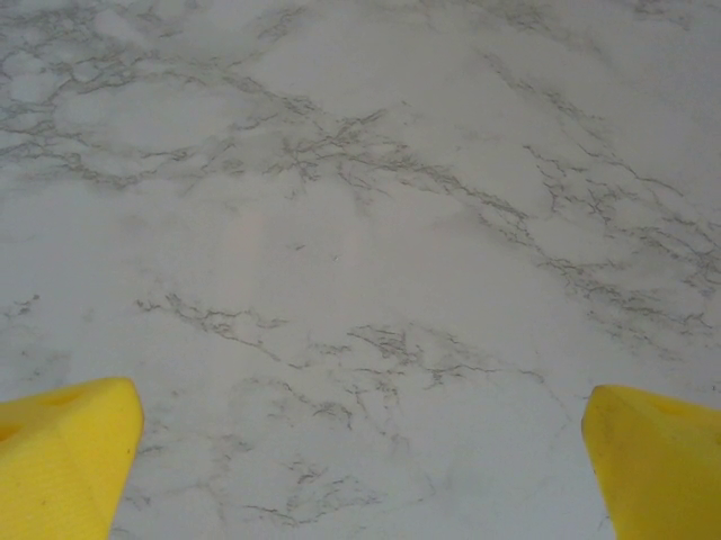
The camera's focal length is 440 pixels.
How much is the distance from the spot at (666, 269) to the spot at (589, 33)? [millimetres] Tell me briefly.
From the spot at (666, 269) to the spot at (589, 33) it is 191 millimetres.
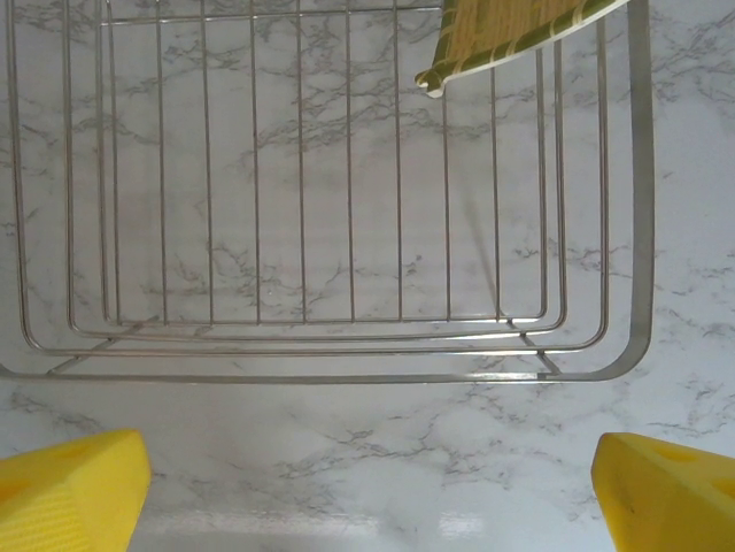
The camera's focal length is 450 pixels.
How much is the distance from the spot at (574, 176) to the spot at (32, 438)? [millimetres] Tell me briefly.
From the spot at (574, 176) to the spot at (32, 438) it is 420 millimetres.
